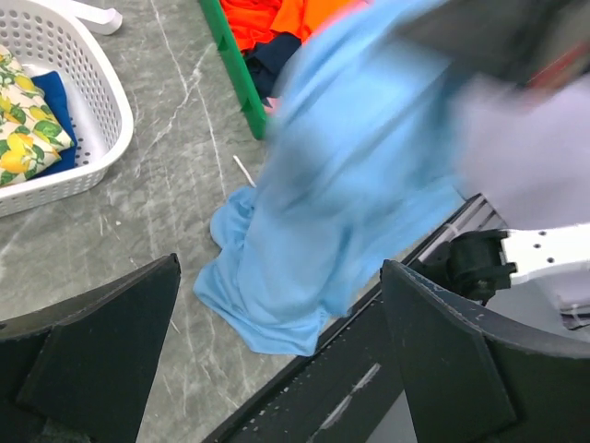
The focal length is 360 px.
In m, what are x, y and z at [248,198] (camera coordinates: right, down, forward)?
(-0.061, -0.034, 0.487)

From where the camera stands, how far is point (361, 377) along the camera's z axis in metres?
0.477

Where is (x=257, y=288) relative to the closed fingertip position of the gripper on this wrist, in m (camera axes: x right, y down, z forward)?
(-0.036, 0.058, 0.273)

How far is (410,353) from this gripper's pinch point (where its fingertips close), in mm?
60

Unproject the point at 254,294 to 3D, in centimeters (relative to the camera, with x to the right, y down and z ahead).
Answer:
(-4.5, 8.3, 42.3)

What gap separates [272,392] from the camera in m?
0.424

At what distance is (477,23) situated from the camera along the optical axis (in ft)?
0.615

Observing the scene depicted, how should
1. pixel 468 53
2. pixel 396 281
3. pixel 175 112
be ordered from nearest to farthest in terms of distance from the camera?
1. pixel 396 281
2. pixel 468 53
3. pixel 175 112

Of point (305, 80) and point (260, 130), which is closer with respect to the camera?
point (305, 80)

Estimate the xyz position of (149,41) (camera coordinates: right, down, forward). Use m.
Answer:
(-0.224, -0.284, 0.556)

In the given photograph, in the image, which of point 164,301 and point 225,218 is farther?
point 225,218

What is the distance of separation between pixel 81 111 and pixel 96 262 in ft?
0.656

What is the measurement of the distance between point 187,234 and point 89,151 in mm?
156

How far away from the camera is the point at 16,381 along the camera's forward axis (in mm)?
63

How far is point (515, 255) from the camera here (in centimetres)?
45.2

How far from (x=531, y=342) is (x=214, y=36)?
0.658m

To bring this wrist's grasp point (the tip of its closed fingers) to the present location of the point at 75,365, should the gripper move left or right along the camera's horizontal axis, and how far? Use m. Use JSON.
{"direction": "left", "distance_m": 0.043}

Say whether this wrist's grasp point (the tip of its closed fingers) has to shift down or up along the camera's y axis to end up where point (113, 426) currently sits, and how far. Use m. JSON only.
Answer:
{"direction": "down", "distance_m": 0.038}

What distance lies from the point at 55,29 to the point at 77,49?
0.105 ft

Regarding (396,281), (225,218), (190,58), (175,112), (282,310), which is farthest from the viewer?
(190,58)

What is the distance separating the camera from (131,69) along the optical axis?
1.706 feet

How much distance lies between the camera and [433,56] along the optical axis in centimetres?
19.7

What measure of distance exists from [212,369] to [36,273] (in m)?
0.212

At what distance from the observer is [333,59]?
0.673ft

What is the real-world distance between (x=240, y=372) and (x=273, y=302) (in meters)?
0.089

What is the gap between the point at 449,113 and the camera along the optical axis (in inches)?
8.27

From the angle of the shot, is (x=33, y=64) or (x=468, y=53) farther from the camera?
(x=33, y=64)
